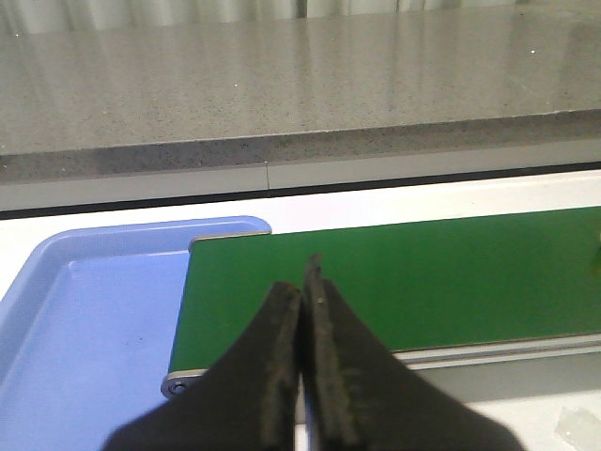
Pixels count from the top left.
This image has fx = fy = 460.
- Report the depth value at point (429, 116). Roughly is fine. Reply in plain English.
- The distance between the lens and point (429, 116) is 24 inches.
- At what distance from the camera does point (274, 344) appear? Roughly is fine. Reply in plain English.
- From the viewpoint of this photo, point (274, 344) is 3 inches away.
- Which one is closer up, point (21, 328) or point (220, 22)? Reply in plain English.
- Measured from the camera, the closer of point (21, 328) and point (220, 22) is point (21, 328).
- Which one's nearer, point (119, 279) or point (176, 159)? Reply in plain English.
- Of point (119, 279) and point (176, 159), the lower depth value goes to point (119, 279).
- What's the distance from my viewpoint to point (412, 195)? Roughly is fine. Reply in plain English.
- Point (412, 195) sits 24 inches from the camera.
